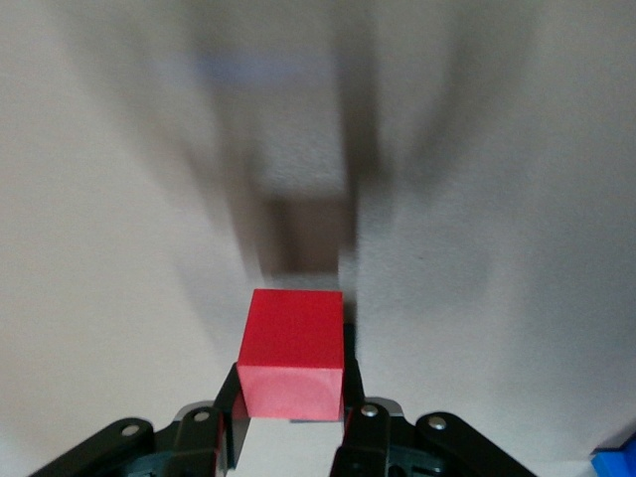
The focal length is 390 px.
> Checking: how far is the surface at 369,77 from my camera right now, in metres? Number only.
0.125
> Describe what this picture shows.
A black robotic gripper holds a red block over a pale surface with blurry shadows on it, and part of a blue object shows at the lower right edge.
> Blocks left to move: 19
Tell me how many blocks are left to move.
19 blocks
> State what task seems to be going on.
A gripper seems to be picking up or moving a block.
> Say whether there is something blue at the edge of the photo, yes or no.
Yes, something blue is at the lower right edge.
